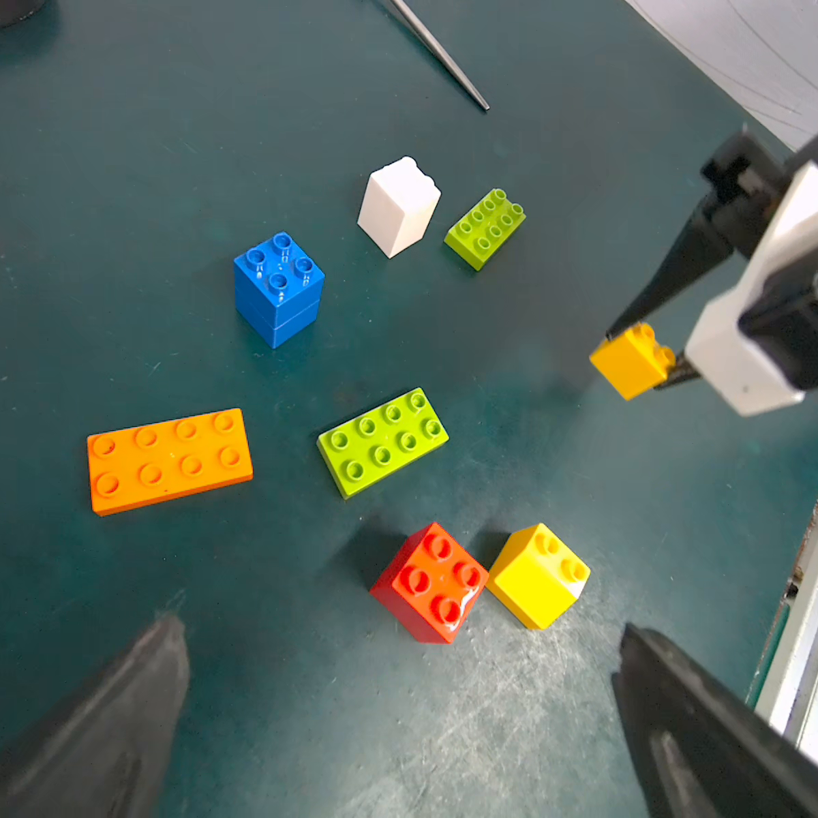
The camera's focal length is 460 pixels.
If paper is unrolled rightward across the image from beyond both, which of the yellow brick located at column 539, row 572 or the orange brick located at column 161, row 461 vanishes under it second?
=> the yellow brick
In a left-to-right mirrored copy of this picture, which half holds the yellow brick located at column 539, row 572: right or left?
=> left
